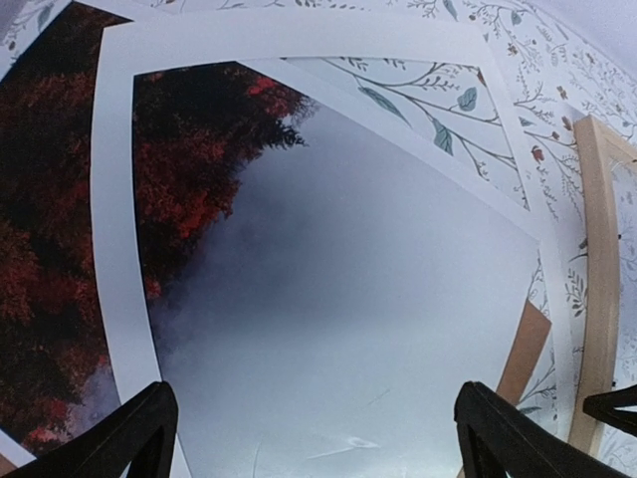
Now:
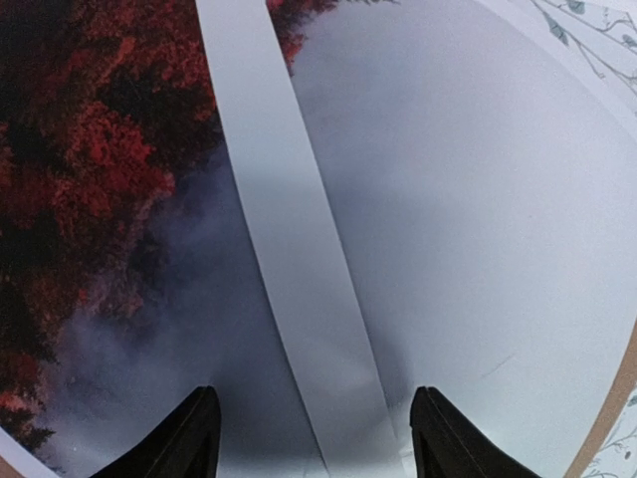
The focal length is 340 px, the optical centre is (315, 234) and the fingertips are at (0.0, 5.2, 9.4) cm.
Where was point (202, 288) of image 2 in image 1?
[183, 354]
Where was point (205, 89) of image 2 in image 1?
[175, 223]
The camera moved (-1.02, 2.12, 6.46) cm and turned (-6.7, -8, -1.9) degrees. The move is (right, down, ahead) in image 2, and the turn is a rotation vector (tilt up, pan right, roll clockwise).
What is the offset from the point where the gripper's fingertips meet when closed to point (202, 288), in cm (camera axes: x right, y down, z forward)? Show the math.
Same point in image 1: (183, 354)
Lens distortion: too large to triangulate
Depth ≈ 9.6 cm
Right of the camera = (x − centre x) × depth / focal length = (202 − 315) × 9.6 / 340 = -3.2 cm
Down from the camera = (y − centre y) × depth / focal length = (288 − 234) × 9.6 / 340 = 1.5 cm
From the fingertips = (right, down, depth) − fingertips = (-3.2, 1.5, 9.6) − (0.0, 5.2, 9.4) = (-3.2, -3.7, 0.2) cm
If I closed now, would that point be between the fingertips? no
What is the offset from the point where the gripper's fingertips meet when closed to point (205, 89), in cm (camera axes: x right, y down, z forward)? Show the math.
Same point in image 1: (175, 223)
Lens distortion: too large to triangulate
Depth ≈ 10.0 cm
Right of the camera ≈ -3.6 cm
Down from the camera ≈ -4.7 cm
From the fingertips = (right, down, depth) − fingertips = (-3.6, -4.7, 10.0) − (0.0, 5.2, 9.4) = (-3.6, -9.9, 0.6) cm
If I closed now, would that point be between the fingertips? no
